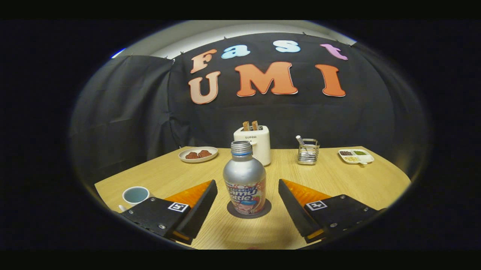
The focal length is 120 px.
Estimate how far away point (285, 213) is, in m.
0.208
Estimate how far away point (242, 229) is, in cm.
17.6
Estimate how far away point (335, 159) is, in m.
0.410
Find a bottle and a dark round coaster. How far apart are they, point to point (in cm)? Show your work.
Bottle: at (244, 171), depth ≈ 18.7 cm
Dark round coaster: at (268, 206), depth ≈ 23.7 cm
Gap in the image plane ≈ 13.0 cm
Depth gap = 23.7 - 18.7 = 5.0 cm
Straight-line distance = √(gap in the image plane² + depth gap²) = √(13.0² + 5.0²) = 13.9 cm
